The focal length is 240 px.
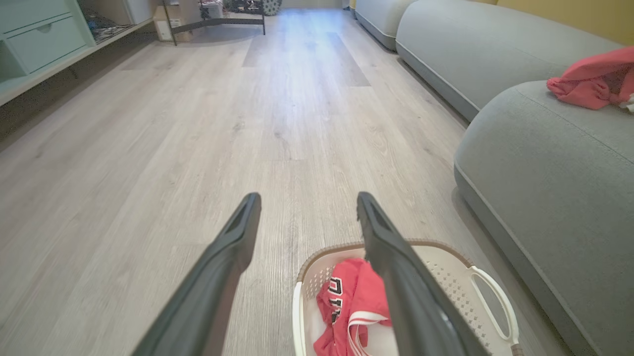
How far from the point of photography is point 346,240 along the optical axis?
1.979 ft

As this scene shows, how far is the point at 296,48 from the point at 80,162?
4.891ft

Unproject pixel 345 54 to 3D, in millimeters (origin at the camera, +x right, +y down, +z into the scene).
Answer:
(219, -835, 1732)

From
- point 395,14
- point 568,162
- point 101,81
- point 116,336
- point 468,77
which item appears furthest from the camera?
point 395,14

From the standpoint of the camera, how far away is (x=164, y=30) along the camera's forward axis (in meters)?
1.79

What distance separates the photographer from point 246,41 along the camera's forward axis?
193.3 cm

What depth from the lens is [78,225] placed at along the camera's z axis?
2.047ft

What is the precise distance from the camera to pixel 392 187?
0.74 m

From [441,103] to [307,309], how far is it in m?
1.14

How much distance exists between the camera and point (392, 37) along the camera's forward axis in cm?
168.1

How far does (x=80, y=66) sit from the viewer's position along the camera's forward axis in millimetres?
1515

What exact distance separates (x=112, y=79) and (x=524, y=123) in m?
1.85

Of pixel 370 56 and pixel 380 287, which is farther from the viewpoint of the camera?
pixel 370 56

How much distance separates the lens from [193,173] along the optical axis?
0.78 meters

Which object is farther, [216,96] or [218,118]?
[216,96]

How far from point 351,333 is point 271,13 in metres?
3.19

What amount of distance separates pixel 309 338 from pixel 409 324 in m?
0.40

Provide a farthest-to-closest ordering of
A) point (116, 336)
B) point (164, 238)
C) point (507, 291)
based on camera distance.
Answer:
point (164, 238) → point (507, 291) → point (116, 336)

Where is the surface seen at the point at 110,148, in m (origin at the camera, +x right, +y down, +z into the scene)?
(-0.755, -0.079, 0.873)

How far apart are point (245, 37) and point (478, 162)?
2069mm

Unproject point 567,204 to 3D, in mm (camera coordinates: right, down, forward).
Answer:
(409, 57, 371)

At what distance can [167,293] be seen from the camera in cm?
50.3

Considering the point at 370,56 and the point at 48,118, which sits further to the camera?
the point at 370,56
